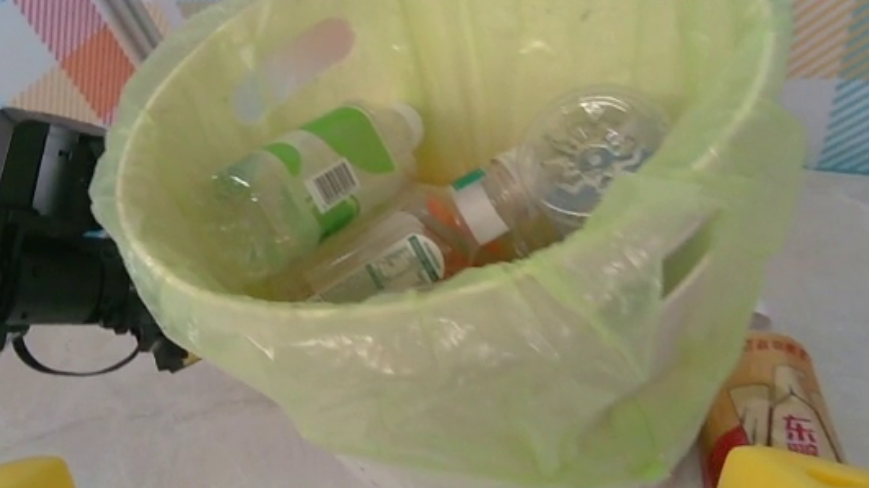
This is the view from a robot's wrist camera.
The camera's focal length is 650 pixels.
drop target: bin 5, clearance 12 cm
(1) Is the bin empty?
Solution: No, it holds bottles.
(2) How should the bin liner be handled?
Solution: Gently, since thin plastic tears easily.
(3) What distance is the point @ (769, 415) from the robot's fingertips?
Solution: 13.5 inches.
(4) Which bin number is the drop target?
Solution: The drop target is bin 5.
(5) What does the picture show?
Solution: A bin lined with a thin yellow-green bag holds clear plastic bottles and a round clear plastic item, with black equipment to the left and an orange-tan package at the lower right.
